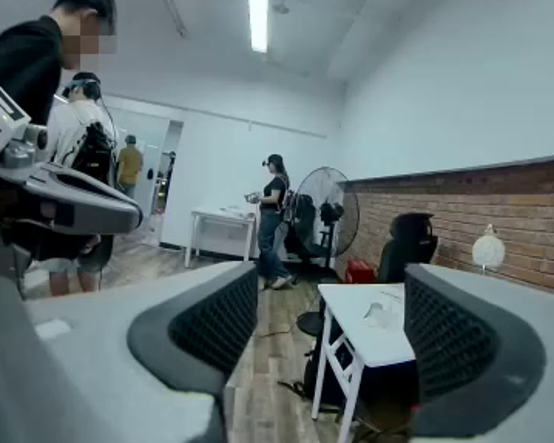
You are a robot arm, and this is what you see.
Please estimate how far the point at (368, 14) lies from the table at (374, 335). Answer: 8.8 ft
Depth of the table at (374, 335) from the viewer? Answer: 2.4 ft
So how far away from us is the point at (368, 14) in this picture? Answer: 5.4 ft
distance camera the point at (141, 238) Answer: 12.5 ft
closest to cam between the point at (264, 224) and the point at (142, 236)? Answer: The point at (264, 224)
